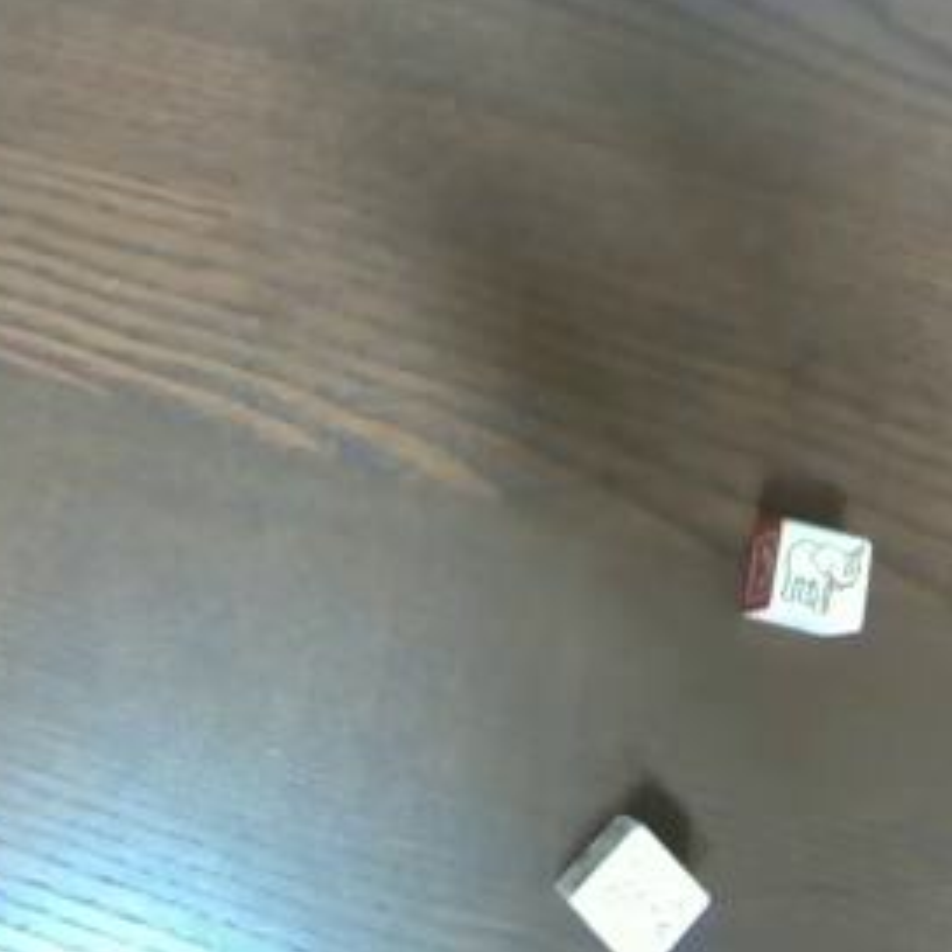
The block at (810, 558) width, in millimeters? 37mm.
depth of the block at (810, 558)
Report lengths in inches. 14in.
